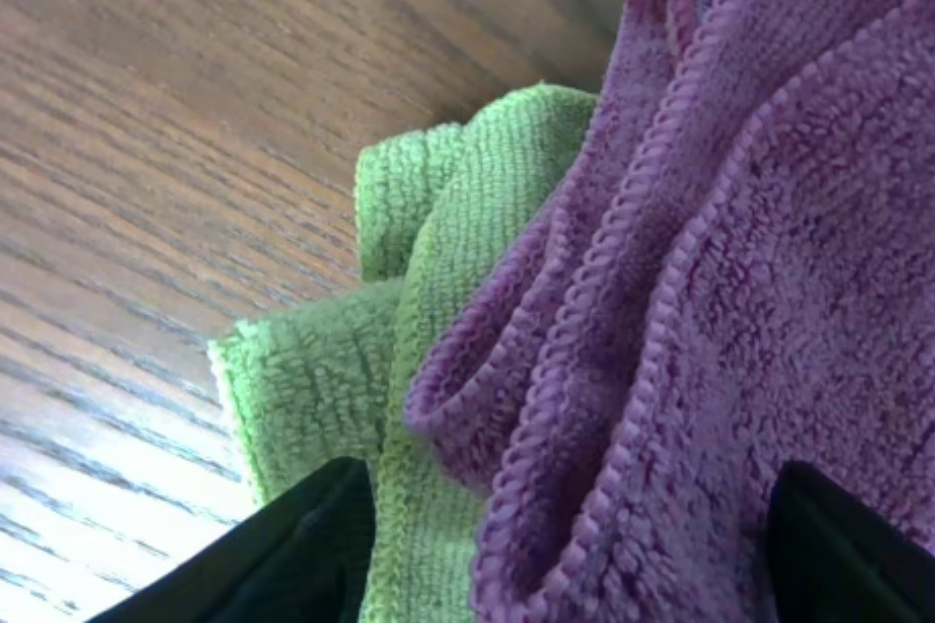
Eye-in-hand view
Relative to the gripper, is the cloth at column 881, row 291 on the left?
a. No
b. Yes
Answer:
a
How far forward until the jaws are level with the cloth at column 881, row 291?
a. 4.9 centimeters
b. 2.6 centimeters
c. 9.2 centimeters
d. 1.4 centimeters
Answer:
d
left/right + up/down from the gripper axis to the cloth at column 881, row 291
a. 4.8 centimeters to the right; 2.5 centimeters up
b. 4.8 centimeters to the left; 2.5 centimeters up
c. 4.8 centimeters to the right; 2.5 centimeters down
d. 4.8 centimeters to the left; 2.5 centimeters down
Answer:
a
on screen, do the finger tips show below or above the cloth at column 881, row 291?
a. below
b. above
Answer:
a
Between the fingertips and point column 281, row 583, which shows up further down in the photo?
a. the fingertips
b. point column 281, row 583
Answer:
b
